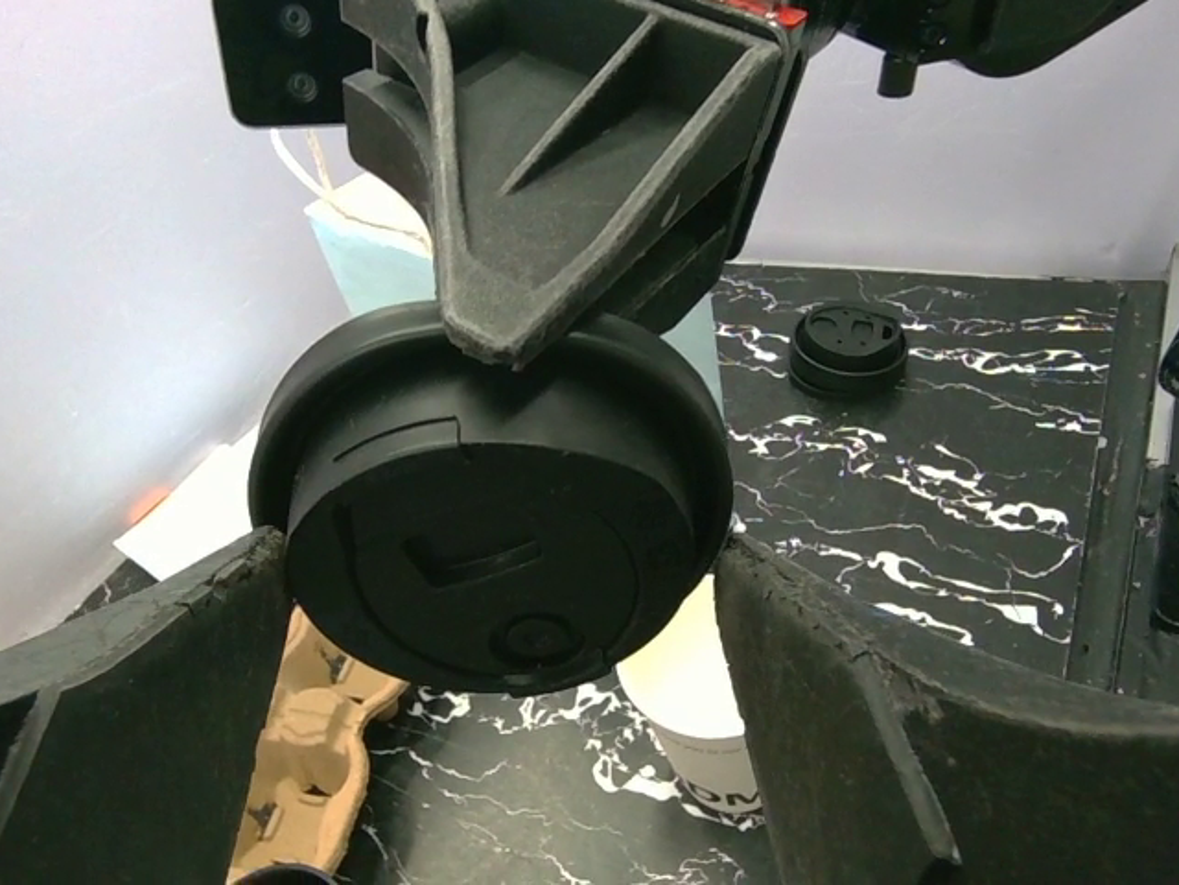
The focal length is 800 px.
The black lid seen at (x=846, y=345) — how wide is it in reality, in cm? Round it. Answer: It measures about 8 cm.
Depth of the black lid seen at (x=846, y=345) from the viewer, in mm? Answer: 610 mm from the camera.
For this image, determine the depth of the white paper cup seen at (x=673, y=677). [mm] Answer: Roughly 366 mm.
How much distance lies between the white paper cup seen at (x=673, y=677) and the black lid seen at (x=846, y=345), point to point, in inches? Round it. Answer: roughly 14 in
